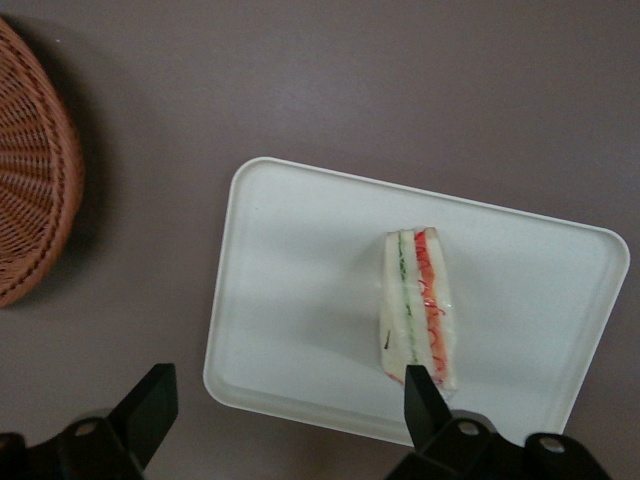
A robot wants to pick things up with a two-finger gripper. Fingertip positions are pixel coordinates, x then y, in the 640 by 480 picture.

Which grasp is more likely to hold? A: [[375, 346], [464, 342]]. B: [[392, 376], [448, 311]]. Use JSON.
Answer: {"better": "A", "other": "slips"}

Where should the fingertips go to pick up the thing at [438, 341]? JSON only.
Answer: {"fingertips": [[366, 326], [471, 336]]}

